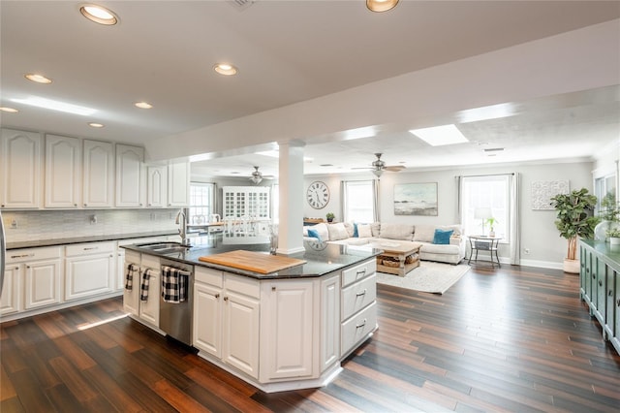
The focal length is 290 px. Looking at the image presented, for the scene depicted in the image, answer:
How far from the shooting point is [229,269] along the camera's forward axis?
2.38 metres

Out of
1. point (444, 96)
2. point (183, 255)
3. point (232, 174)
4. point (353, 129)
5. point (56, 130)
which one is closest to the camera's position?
point (444, 96)

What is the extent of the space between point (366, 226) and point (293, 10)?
23.7 ft

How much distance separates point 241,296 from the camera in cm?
232

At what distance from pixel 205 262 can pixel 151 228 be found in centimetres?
321

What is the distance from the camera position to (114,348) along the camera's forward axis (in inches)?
111

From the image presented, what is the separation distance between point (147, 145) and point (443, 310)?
16.5 ft

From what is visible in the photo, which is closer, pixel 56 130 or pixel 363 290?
pixel 363 290

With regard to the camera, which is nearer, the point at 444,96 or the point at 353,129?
the point at 444,96

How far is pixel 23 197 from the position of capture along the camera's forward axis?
12.2ft

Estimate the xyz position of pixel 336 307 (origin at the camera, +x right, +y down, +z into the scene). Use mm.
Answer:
(222, 843, 2447)

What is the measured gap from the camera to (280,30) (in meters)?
1.65

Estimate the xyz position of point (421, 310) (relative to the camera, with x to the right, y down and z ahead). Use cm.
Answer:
(147, 136, 385)

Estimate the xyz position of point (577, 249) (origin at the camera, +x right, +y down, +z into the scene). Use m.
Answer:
(5.40, 0.87, 5.93)

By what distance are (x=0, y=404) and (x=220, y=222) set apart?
6.49 metres

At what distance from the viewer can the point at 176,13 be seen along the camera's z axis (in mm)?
1499

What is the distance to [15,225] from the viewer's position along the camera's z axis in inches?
153

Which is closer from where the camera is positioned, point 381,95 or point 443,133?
point 381,95

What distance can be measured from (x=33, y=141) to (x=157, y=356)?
129 inches

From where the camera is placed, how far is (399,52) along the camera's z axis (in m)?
1.89

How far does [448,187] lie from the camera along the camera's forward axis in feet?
25.0

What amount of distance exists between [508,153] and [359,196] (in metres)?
4.27

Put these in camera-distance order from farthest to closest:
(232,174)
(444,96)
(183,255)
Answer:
1. (232,174)
2. (183,255)
3. (444,96)
